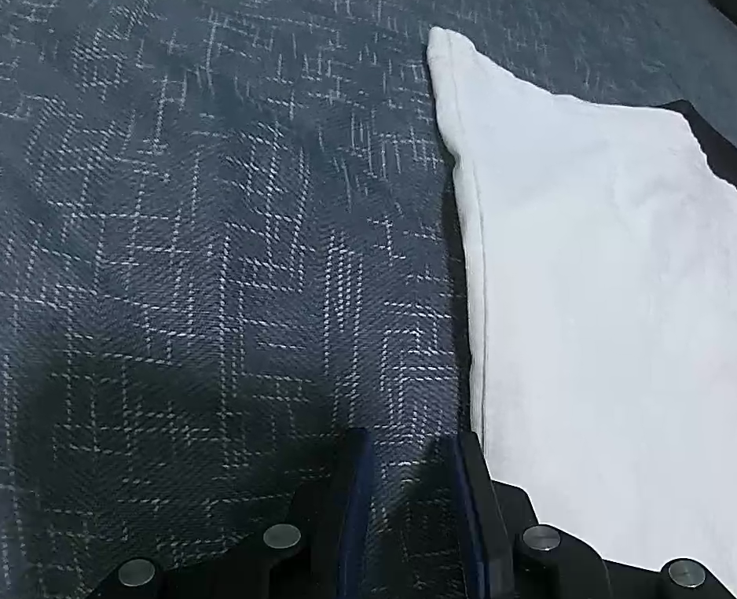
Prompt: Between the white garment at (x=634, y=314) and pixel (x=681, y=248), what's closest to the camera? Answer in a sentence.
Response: Depth-wise, of the white garment at (x=634, y=314) and pixel (x=681, y=248), the nearer is the white garment at (x=634, y=314).

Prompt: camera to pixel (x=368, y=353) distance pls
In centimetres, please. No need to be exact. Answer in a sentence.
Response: From where the picture was taken, pixel (x=368, y=353) is about 13 centimetres away.

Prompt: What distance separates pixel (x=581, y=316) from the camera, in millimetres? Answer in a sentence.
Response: Pixel (x=581, y=316) is at a depth of 154 millimetres.

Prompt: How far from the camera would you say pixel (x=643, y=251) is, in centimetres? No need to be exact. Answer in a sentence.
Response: Seen from the camera, pixel (x=643, y=251) lies at a depth of 19 centimetres.

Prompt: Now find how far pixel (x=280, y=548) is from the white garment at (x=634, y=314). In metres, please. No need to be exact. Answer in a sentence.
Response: The direct distance between the white garment at (x=634, y=314) and pixel (x=280, y=548) works out to 0.15 metres.

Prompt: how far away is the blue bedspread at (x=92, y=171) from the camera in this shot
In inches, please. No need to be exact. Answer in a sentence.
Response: Measured from the camera, the blue bedspread at (x=92, y=171) is 5 inches away.

